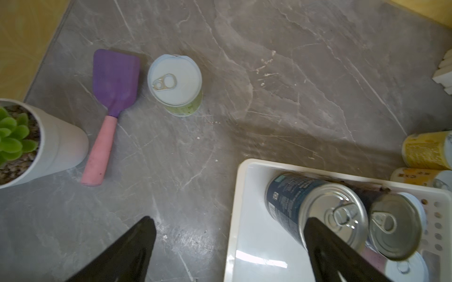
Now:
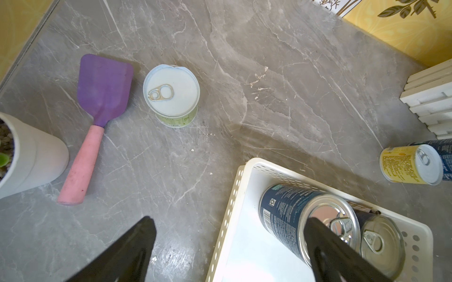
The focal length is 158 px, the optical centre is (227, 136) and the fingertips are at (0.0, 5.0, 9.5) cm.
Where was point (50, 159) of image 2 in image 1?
[73, 146]
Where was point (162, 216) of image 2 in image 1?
[171, 199]
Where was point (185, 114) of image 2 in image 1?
[188, 102]
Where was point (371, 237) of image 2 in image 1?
[381, 217]
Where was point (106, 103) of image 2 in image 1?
[118, 94]
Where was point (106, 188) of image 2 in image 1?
[121, 172]
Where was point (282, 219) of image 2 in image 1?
[285, 213]
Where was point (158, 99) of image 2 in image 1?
[162, 89]
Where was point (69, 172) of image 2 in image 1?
[89, 158]
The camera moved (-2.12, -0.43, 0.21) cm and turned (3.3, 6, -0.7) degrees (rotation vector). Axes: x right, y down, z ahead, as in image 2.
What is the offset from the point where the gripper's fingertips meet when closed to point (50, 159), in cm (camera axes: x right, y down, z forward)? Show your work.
Match in image 1: (73, 146)
Lens distortion: small, but non-square pixels can throw off triangulation
Estimated depth ≈ 19.5 cm
Right of the camera = (x − centre x) × depth / focal length = (50 − 227) × 19.5 / 158 = -21.8 cm
Down from the camera = (y − centre y) × depth / focal length = (159 − 136) × 19.5 / 158 = 2.8 cm
From the fingertips = (right, down, depth) − fingertips = (-21.8, 2.8, 19.5) − (0.0, 5.0, 9.5) = (-21.8, -2.2, 10.0) cm
Between the fingers? no
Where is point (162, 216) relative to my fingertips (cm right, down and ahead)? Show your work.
Match in image 1: (171, 199)
Lens distortion: small
With the camera's turn undone = (171, 199) rotated by (-3.3, -6, 0.7) degrees = (149, 212)
Disparity in x = 149 − 162 = -13 px
Pixels from centre = 149 − 227 = -78 px
Depth = (focal length × move right − pixels from centre × move ahead) / disparity = (158 × (-2.12) − (-78) × 0.21) / (-13) = (-334.96 − (-16.38)) / (-13) = -318.58 / (-13) = 24.5 cm
Right of the camera ≈ -10.1 cm
Down from the camera ≈ 11.6 cm
From the fingertips = (right, down, depth) − fingertips = (-10.1, 11.6, 24.5) − (0.0, 5.0, 9.5) = (-10.1, 6.6, 15.0) cm
Between the fingers? no
